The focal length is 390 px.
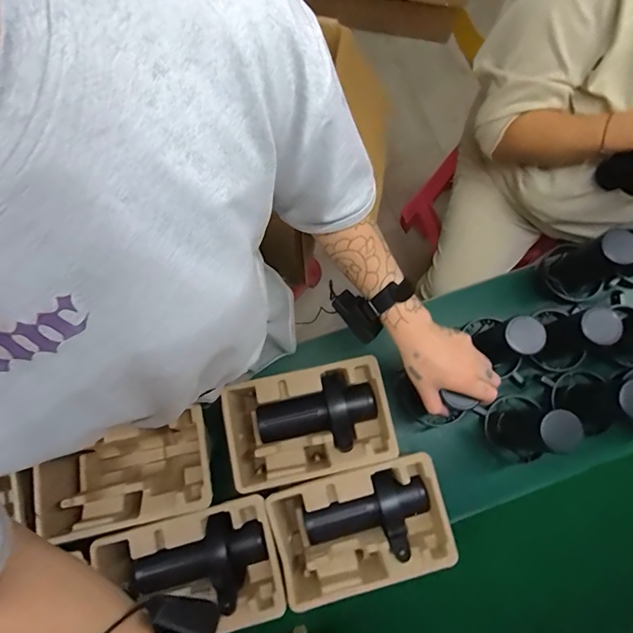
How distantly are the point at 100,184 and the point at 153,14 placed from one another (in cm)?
6.9

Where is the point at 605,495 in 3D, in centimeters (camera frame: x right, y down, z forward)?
(56.3, 34.8, 76.1)

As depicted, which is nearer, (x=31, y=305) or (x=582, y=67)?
(x=31, y=305)

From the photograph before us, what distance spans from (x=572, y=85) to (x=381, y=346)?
1.698 ft

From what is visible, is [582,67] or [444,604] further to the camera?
[444,604]

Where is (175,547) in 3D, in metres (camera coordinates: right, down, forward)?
(-0.184, 0.301, 0.509)

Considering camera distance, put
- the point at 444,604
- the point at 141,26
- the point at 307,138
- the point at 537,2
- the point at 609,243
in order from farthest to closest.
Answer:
the point at 444,604, the point at 537,2, the point at 609,243, the point at 307,138, the point at 141,26

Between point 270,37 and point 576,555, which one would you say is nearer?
point 270,37

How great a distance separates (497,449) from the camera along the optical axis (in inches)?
23.43

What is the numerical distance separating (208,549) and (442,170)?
49.26 inches

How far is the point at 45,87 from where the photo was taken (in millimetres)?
137

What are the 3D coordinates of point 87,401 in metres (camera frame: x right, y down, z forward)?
(-0.145, 0.054, 0.247)

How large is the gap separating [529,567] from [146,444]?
754mm

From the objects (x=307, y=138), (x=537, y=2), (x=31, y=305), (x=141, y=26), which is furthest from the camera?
(x=537, y=2)

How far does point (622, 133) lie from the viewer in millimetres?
574

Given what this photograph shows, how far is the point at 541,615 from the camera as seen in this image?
0.71m

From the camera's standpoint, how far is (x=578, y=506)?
776 millimetres

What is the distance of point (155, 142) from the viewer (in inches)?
6.71

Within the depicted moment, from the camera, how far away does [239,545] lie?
518 mm

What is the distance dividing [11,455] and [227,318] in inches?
6.06

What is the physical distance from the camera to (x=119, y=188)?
0.547 feet

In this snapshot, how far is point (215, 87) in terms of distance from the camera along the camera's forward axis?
0.587ft

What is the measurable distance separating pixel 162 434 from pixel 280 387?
0.21 meters
